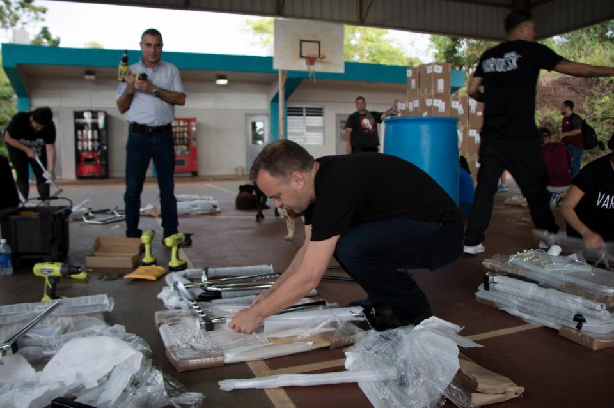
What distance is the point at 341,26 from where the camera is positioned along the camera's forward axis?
1087 centimetres

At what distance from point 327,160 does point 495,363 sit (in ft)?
3.73

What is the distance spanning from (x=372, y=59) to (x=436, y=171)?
34469 mm

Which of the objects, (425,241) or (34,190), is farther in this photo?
(34,190)

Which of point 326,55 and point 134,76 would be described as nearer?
point 134,76

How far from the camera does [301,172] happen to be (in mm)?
1929

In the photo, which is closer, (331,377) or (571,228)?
(331,377)

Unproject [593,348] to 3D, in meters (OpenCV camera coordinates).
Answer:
(1.31, 0.66, 2.17)

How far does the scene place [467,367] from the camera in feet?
5.88

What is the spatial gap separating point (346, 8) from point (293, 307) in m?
9.45

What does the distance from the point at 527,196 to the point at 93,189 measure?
11504 millimetres

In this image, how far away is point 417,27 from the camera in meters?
11.0

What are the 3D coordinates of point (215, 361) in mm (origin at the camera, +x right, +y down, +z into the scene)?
(-385, 665, 2006)

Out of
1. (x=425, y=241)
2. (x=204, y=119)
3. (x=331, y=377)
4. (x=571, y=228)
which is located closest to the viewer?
(x=331, y=377)

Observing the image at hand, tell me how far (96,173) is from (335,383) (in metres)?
15.7

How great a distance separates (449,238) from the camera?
2236mm

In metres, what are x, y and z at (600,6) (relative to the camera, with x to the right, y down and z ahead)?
(6.00, -4.04, 9.71)

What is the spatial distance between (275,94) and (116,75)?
5.43 metres

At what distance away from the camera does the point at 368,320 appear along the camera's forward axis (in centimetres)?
237

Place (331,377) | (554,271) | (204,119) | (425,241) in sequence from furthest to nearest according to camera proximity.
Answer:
1. (204,119)
2. (554,271)
3. (425,241)
4. (331,377)

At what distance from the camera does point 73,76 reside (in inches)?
626

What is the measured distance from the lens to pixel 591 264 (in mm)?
3500

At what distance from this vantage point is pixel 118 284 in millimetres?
3336
